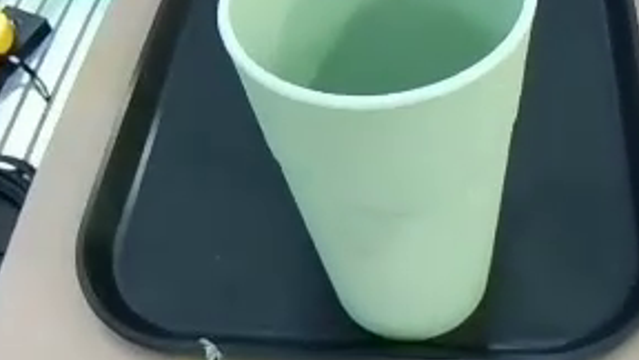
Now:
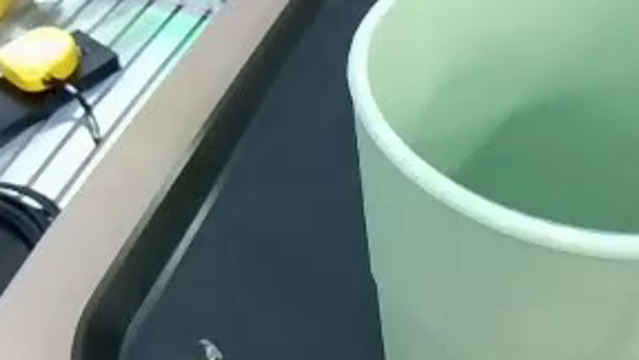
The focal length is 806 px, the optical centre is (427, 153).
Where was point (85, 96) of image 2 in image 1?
[27, 62]
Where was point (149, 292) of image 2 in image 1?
[123, 207]
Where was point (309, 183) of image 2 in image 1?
[229, 92]
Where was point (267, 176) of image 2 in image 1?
[195, 95]
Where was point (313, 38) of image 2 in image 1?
out of view
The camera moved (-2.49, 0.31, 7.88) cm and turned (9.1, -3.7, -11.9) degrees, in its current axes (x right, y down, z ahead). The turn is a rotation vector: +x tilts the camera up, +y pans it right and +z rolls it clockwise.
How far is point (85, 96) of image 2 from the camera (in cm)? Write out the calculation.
Same point in image 1: (27, 62)
Lens distortion: too large to triangulate
Estimated depth ~ 59.0 cm
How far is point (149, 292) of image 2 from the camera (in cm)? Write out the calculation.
Same point in image 1: (123, 207)
Lens distortion: too large to triangulate
Estimated depth ~ 28.8 cm
